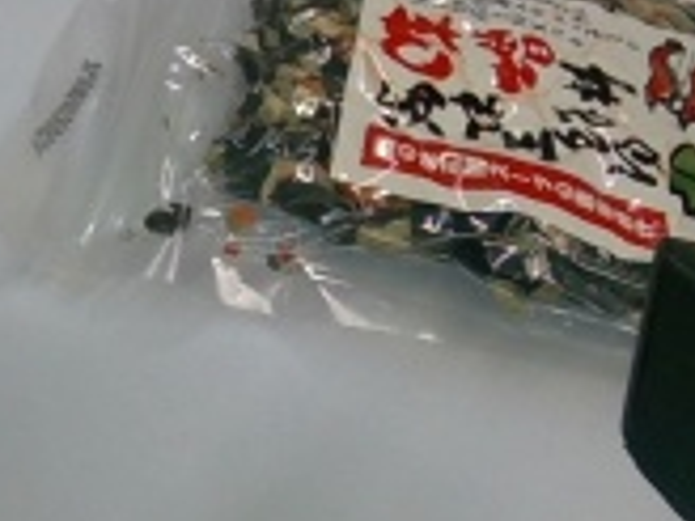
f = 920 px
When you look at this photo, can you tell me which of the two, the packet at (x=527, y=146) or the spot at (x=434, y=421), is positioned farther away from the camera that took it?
The packet at (x=527, y=146).
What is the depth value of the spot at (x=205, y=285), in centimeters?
About 20.8 cm.
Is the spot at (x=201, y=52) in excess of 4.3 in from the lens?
Yes.
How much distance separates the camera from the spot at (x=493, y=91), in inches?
About 9.9 in.
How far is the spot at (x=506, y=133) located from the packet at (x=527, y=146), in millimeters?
About 6 mm.
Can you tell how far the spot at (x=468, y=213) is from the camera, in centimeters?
About 22.1 cm.
